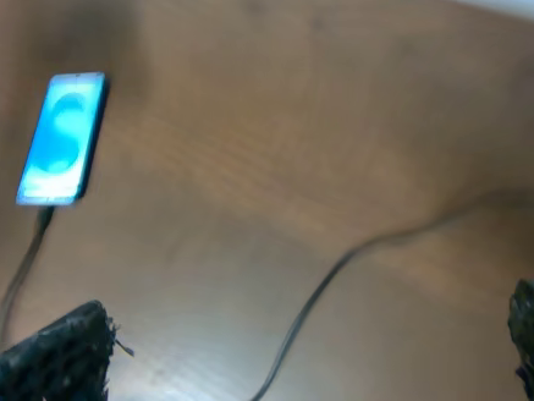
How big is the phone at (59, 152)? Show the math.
Physical span ≈ 16.3 cm
Edge pixels: (47, 204), (80, 74)
Span in pixels = √((80 − 47)² + (204 − 74)²) = 134 px
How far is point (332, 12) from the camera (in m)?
0.489
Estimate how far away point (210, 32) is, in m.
0.497
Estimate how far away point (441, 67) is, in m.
0.448
